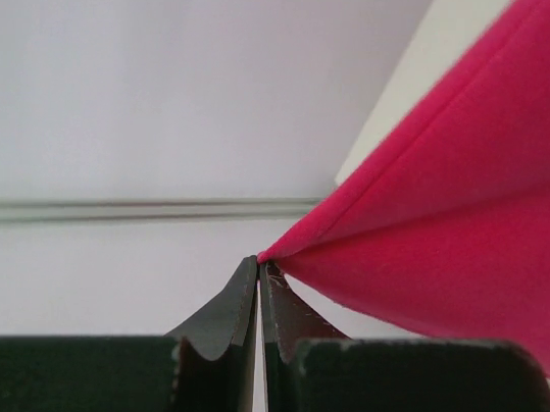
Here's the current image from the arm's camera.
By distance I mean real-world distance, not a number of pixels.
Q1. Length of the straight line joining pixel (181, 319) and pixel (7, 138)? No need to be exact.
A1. My estimate is 32 centimetres.

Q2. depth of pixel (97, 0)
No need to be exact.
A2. The camera is 43 centimetres from pixel (97, 0).

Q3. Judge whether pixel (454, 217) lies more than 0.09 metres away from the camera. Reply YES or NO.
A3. YES

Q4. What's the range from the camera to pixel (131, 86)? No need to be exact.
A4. Estimated at 50 centimetres.

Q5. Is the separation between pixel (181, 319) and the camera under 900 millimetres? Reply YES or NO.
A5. YES

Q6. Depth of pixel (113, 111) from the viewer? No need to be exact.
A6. The camera is 52 centimetres from pixel (113, 111).

